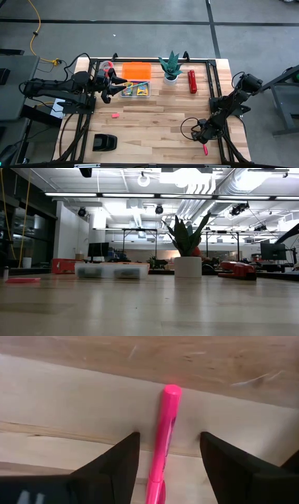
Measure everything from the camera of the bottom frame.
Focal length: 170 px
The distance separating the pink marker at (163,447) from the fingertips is 0.008 metres.
